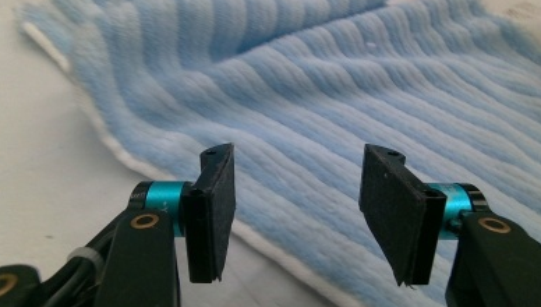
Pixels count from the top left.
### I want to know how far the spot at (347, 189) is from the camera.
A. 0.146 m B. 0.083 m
A

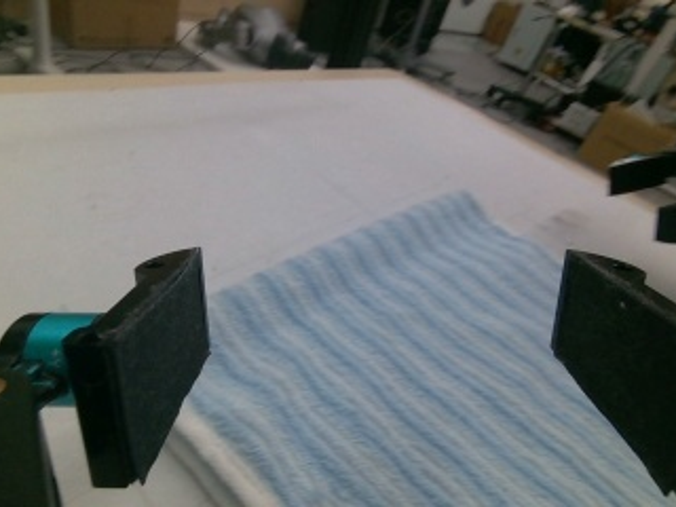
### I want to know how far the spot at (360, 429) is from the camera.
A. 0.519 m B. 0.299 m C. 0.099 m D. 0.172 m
D

